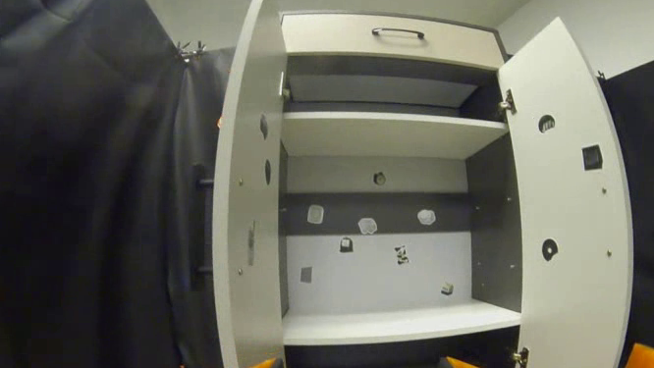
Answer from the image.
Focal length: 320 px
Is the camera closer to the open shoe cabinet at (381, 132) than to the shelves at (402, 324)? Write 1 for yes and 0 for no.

0

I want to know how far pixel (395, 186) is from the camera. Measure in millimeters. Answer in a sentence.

The camera is separated from pixel (395, 186) by 349 mm.

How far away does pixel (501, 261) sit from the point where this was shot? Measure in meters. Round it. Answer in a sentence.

Pixel (501, 261) sits 0.25 m from the camera.

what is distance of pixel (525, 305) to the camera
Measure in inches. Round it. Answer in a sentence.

Pixel (525, 305) is at a depth of 8 in.

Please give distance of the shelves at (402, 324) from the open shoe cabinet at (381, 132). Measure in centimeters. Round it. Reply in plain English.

Straight-line distance, the shelves at (402, 324) to the open shoe cabinet at (381, 132): 19 cm.

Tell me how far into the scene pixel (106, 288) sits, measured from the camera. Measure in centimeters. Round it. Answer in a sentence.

The distance between the lens and pixel (106, 288) is 28 cm.

